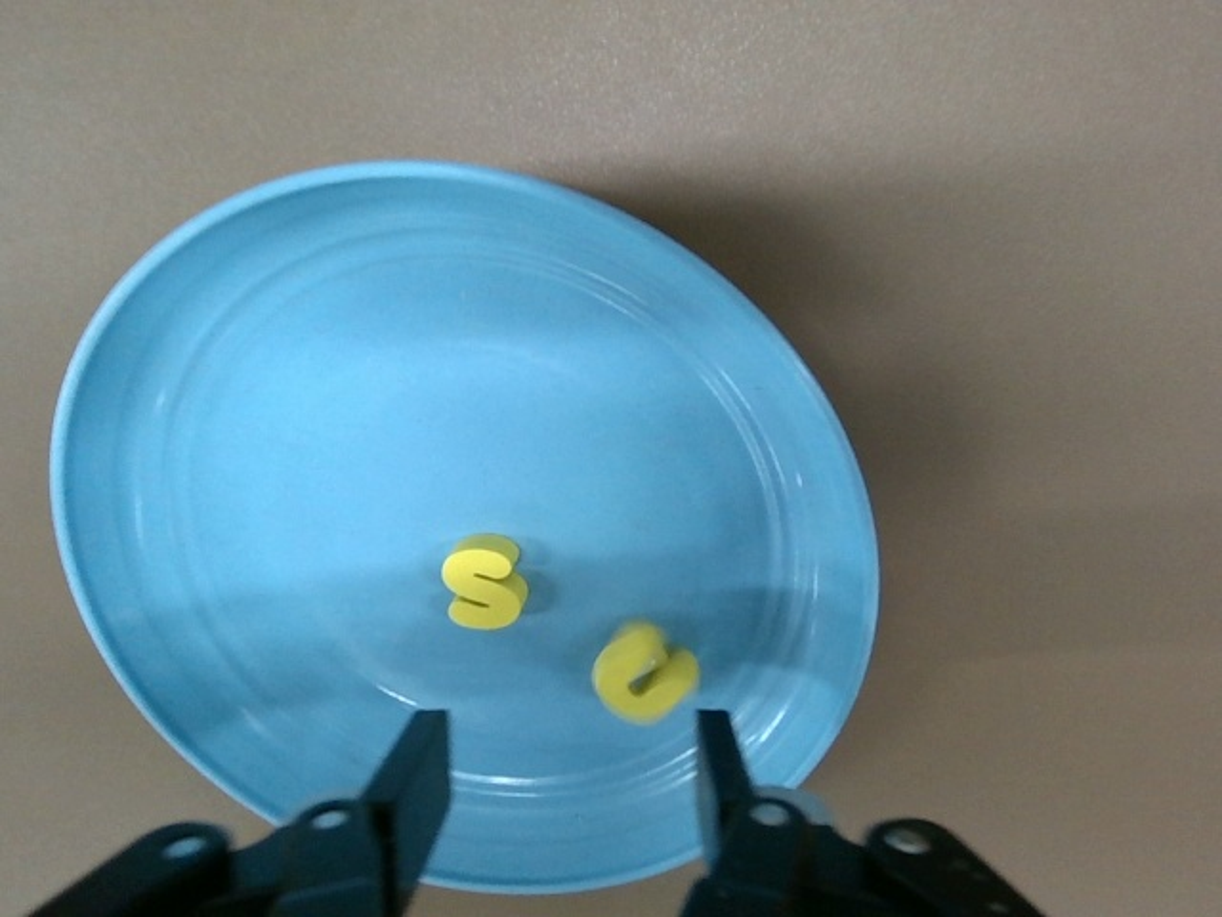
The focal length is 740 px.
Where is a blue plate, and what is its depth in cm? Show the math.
Pixel: (375, 363)
Edges: (69, 368), (862, 676)
Span in the image = sqrt((862 - 69)**2 + (676 - 368)**2) = 851 px
True span ~ 19.1 cm
Distance = focal length * true span / span in the image = 740 * 19.1 / 851 = 16.6 cm
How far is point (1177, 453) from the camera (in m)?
0.171
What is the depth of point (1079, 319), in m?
0.161
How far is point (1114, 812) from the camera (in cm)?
21.1
